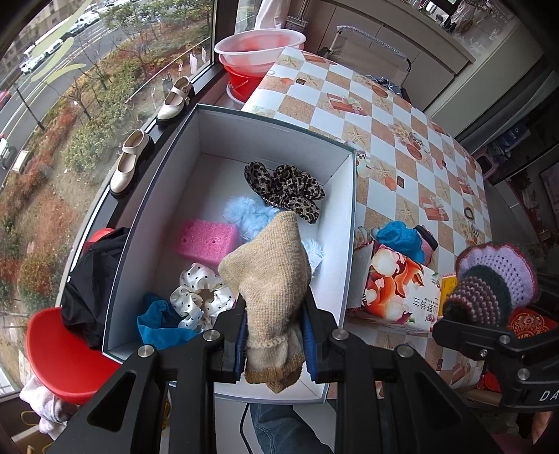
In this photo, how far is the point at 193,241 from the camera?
0.236 metres

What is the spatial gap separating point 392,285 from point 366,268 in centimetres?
4.0

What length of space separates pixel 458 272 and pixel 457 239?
398 millimetres

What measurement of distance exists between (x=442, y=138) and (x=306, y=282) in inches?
28.13

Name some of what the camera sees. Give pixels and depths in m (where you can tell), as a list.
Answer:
- open grey box (346, 223): 0.226 m
- red stool (62, 346)
- blue cloth (160, 321): 0.188 m
- pink sponge (207, 240): 0.236 m
- dotted white scrunchie (200, 297): 0.215 m
- leopard scrunchie (285, 186): 0.279 m

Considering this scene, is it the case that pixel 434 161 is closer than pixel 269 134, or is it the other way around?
pixel 269 134

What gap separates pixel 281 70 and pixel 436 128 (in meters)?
0.493

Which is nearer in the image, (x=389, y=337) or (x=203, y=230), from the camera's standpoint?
(x=203, y=230)

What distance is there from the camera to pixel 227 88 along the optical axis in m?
0.942

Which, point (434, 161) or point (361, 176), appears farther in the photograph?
point (434, 161)

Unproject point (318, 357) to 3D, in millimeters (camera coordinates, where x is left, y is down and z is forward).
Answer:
(-15, 47, 69)

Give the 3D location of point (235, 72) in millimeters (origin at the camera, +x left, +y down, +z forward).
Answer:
(182, -667, 760)

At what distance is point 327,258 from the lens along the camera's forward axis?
0.827ft

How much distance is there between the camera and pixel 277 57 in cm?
66.4

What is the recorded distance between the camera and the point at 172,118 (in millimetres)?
713

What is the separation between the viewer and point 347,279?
0.637 ft

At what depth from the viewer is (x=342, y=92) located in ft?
1.450

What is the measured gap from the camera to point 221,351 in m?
0.071
